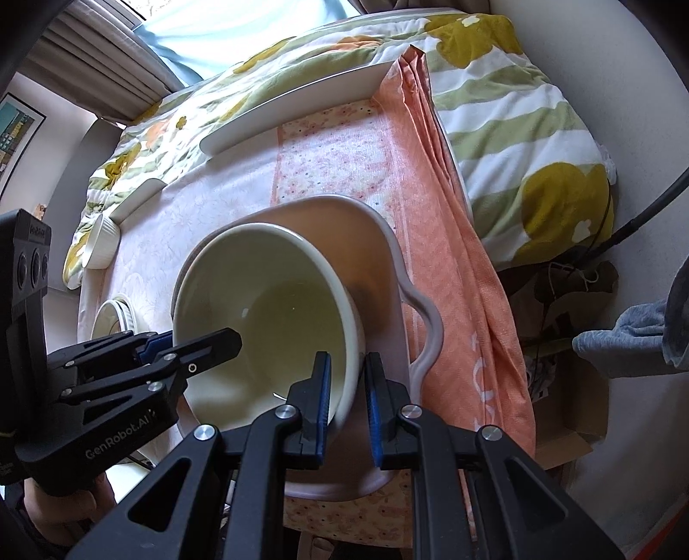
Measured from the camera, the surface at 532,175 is 29.8 cm away.
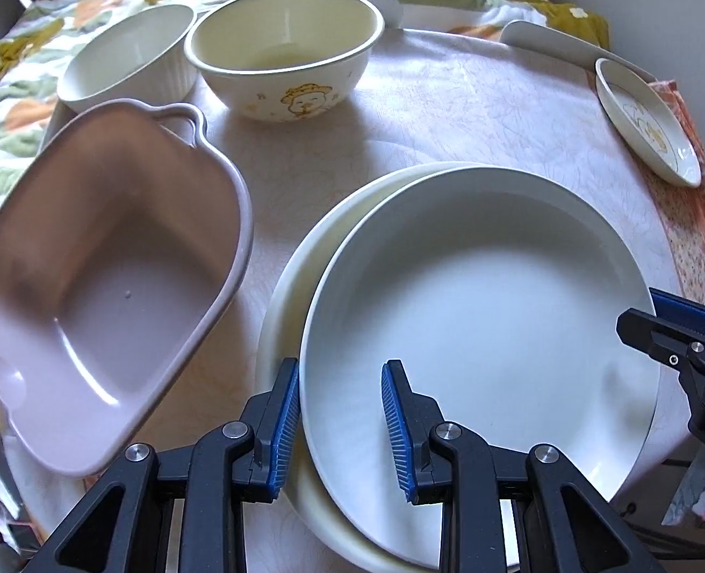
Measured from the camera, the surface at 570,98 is 22.3 cm away.
